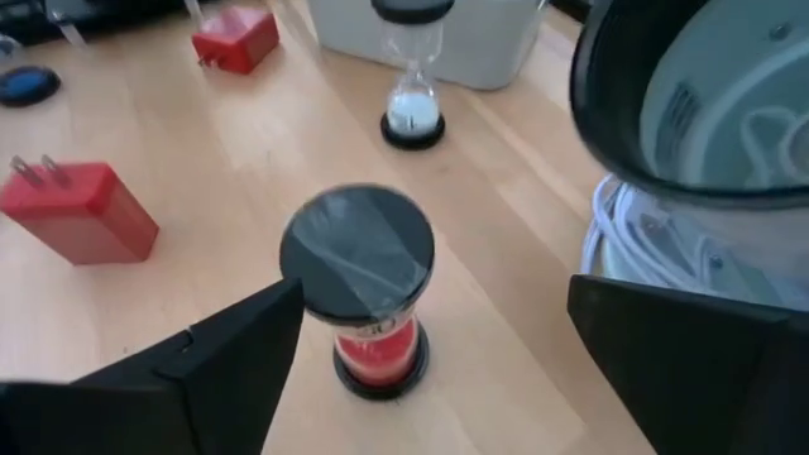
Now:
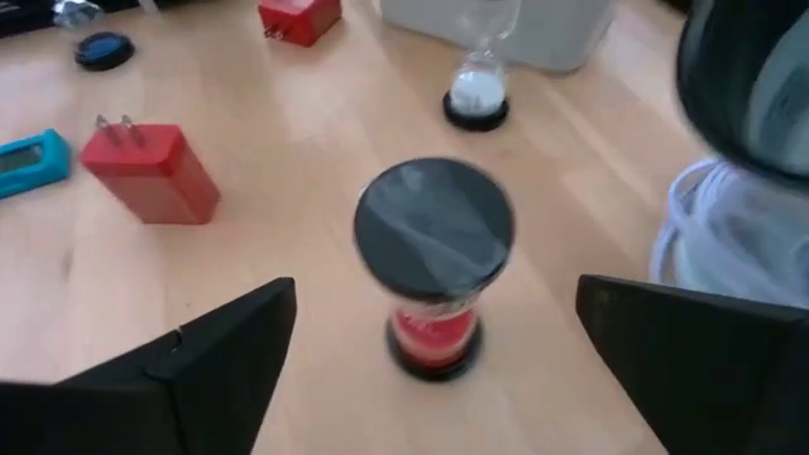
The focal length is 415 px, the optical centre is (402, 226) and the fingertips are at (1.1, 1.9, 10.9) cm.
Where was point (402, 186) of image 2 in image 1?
[327, 215]
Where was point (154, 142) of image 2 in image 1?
[80, 181]
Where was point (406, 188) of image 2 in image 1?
[330, 217]
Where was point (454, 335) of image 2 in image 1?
[397, 351]
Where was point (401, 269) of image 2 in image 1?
[328, 295]
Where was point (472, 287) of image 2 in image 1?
[395, 308]
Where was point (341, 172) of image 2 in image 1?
[282, 198]
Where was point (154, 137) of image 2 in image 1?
[80, 176]
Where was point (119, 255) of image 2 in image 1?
[48, 301]
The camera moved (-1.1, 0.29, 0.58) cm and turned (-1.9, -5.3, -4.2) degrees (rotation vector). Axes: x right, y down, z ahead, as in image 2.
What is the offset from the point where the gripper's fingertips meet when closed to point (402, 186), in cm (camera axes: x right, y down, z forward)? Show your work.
In image 1: (327, 215)
Lens distortion: small
With the camera's turn undone = (327, 215) rotated by (1.9, 5.3, 4.2) degrees = (367, 197)
Parallax in x = 367 - 402 = -35 px
Pixels from centre = 367 - 402 = -35 px
Depth = (focal length × move right - pixels from centre × move ahead) / parallax = (415 × (-1.1) - (-35) × 0.58) / (-35) = (-456.5 - (-20.3)) / (-35) = -436.2 / (-35) = 12.5 cm
Right of the camera = (x - centre x) × depth / focal length = (402 - 402) × 12.5 / 415 = 0.0 cm
Down from the camera = (y - centre y) × depth / focal length = (186 - 226) × 12.5 / 415 = -1.2 cm
From the fingertips = (right, down, depth) - fingertips = (0.0, -1.2, 12.5) - (1.1, 1.9, 10.9) = (-1.1, -3.1, 1.6) cm
Between the fingers? no
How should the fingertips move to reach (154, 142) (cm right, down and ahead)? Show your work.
In image 1: (80, 181)
Lens distortion: small
With the camera's turn undone = (80, 181) rotated by (1.9, 5.3, 4.2) degrees = (140, 150)
Parallax in x = 140 - 154 = -14 px
Pixels from centre = 140 - 402 = -262 px
Depth = (focal length × move right - pixels from centre × move ahead) / parallax = (415 × (-1.1) - (-262) × 0.58) / (-14) = (-456.5 - (-151.96)) / (-14) = -304.54 / (-14) = 21.8 cm
Right of the camera ≈ -13.2 cm
Down from the camera ≈ -4.5 cm
From the fingertips = (right, down, depth) - fingertips = (-13.2, -4.5, 21.8) - (1.1, 1.9, 10.9) = (-14.3, -6.4, 10.9) cm
Between the fingers? no
